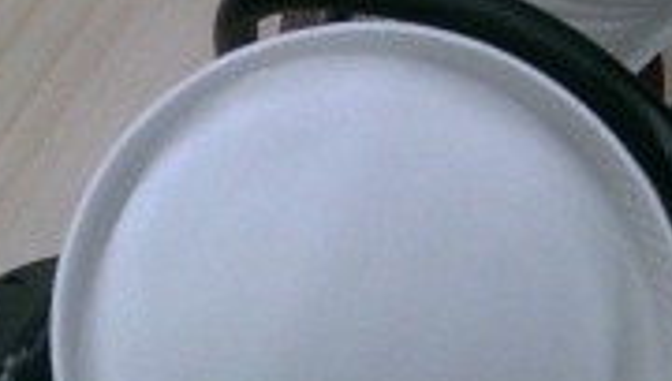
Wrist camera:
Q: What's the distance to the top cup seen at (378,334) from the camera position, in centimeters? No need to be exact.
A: I'd say 8 centimeters.
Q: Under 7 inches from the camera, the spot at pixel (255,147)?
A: yes
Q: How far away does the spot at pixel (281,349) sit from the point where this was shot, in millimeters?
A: 74 millimeters from the camera.
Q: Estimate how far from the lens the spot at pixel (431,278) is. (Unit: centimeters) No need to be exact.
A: Close to 8 centimeters.
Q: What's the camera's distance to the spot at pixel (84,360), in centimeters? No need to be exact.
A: It's about 7 centimeters away.
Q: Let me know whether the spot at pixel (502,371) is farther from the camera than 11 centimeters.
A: no
